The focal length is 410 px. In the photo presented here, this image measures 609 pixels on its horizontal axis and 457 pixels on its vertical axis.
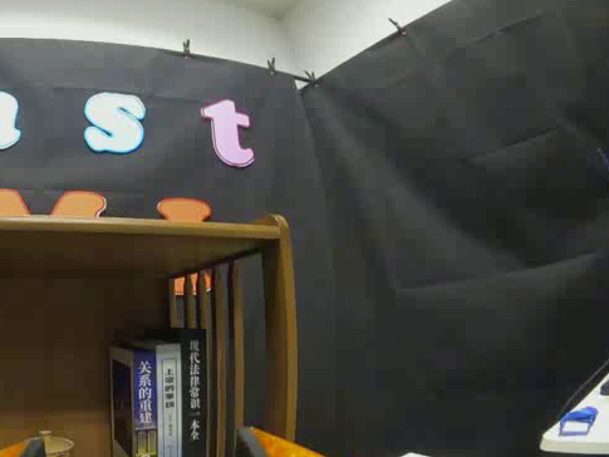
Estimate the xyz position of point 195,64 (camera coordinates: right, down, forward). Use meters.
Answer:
(-0.356, -0.725, 1.398)

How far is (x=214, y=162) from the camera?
127.8cm

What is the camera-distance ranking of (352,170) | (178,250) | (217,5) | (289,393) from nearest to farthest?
(289,393) < (178,250) < (352,170) < (217,5)

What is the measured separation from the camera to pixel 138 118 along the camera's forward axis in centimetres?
116.1

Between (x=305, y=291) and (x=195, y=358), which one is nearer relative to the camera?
(x=195, y=358)

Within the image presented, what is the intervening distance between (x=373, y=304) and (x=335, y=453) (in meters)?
0.609

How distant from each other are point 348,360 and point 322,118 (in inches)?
42.38

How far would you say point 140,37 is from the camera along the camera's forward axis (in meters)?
1.542

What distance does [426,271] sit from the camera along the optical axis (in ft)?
4.204

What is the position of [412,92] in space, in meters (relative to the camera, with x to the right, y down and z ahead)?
(0.460, -0.573, 1.417)

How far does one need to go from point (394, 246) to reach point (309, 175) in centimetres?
44.4

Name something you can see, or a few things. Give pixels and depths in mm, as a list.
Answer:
- hutch (4,240): 300 mm

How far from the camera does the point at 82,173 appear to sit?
0.985 metres

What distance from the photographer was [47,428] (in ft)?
1.578

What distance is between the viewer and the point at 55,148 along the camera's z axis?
3.141 feet

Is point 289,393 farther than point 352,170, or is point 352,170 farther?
point 352,170

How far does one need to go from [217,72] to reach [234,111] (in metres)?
0.217

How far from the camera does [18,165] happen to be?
874 millimetres
